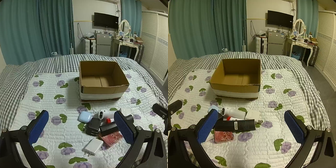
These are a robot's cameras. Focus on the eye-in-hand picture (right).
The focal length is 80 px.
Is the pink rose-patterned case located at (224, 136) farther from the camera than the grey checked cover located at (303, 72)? Nope
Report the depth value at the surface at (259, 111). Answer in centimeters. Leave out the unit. 32.4
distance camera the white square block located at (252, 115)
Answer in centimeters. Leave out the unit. 29.0
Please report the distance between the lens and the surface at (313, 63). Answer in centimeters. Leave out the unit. 187.0
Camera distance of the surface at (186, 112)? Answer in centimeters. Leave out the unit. 28.4
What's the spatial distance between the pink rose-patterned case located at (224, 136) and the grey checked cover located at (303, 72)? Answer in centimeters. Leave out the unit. 56.1
